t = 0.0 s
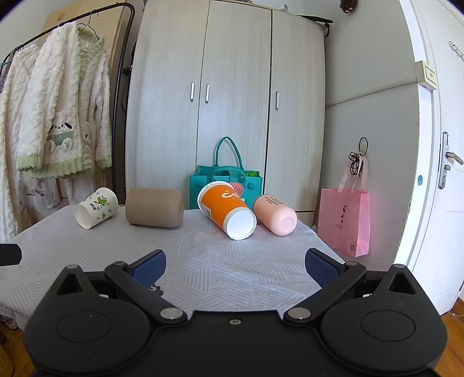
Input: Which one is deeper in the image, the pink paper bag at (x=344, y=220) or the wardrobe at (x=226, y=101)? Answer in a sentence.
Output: The wardrobe lies farther out.
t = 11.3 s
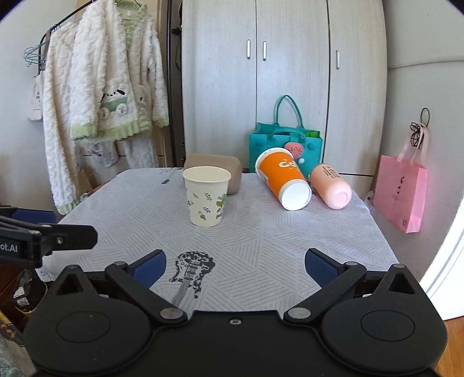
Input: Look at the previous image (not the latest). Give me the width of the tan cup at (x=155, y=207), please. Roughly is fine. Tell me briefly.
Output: 7cm wide.
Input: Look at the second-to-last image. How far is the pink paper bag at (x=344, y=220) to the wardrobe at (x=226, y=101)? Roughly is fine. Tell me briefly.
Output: About 77cm, straight-line.
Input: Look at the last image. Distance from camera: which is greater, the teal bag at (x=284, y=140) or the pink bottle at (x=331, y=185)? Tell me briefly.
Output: The teal bag, by depth.
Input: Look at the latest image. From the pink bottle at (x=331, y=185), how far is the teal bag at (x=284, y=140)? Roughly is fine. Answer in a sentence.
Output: I get 48cm.
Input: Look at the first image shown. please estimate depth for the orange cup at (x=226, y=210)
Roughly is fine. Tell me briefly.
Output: 38cm or so.
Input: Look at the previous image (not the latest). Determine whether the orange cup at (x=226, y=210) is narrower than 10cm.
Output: yes
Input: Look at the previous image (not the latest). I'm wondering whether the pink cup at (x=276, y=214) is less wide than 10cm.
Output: yes
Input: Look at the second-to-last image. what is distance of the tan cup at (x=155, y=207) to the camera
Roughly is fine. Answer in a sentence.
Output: It's about 37cm away.
